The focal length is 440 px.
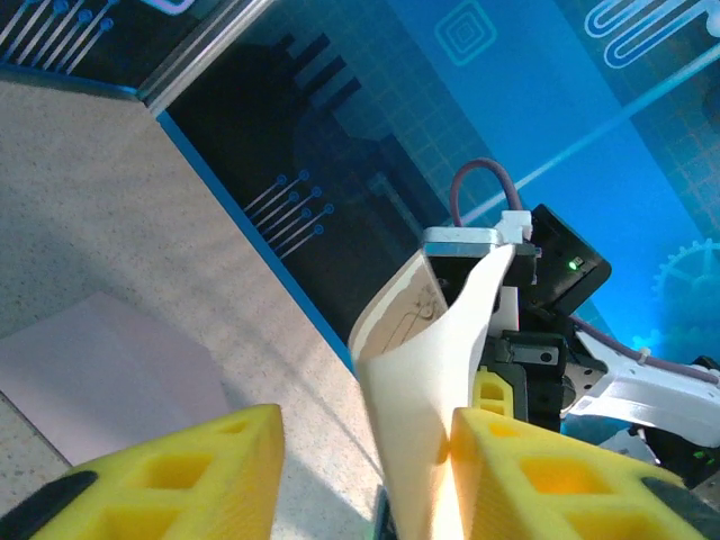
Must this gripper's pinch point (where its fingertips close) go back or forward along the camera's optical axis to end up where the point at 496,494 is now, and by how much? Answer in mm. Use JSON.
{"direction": "back", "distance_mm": 30}

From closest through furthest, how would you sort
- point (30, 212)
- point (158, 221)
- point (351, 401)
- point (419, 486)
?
point (419, 486) → point (30, 212) → point (158, 221) → point (351, 401)

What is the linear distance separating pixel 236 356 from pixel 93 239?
0.210 m

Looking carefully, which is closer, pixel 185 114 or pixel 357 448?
pixel 357 448

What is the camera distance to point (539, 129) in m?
0.690

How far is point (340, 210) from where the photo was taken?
2.577ft

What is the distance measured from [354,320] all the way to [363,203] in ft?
0.727

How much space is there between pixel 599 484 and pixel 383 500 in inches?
25.11

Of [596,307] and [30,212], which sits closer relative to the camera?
[30,212]

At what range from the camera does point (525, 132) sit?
0.694 meters

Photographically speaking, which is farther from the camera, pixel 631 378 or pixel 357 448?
pixel 357 448

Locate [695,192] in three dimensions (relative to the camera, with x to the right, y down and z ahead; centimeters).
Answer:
(52.0, -11.8, 67.1)

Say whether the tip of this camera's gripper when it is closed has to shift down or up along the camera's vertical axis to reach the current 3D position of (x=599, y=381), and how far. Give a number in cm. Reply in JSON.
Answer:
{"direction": "down", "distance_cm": 5.6}

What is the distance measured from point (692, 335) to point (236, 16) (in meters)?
0.920

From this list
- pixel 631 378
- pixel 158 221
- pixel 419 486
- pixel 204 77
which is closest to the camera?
pixel 419 486

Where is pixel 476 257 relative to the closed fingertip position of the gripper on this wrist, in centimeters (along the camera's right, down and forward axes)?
(5.4, -4.0, 11.3)

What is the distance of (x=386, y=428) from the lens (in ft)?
0.278

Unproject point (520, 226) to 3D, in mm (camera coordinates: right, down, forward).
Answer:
(81, -21, 220)

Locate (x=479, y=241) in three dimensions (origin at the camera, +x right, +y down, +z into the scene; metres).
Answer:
(0.058, -0.014, 0.213)

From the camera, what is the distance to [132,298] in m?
0.462

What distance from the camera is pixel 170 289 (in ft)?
1.701

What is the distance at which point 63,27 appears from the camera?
0.539 meters

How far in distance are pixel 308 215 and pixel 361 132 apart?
0.174m

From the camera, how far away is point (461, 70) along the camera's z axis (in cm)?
68.9

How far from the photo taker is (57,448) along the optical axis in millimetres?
319

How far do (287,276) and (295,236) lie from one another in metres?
0.075

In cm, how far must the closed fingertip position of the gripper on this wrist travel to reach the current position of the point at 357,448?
60.5
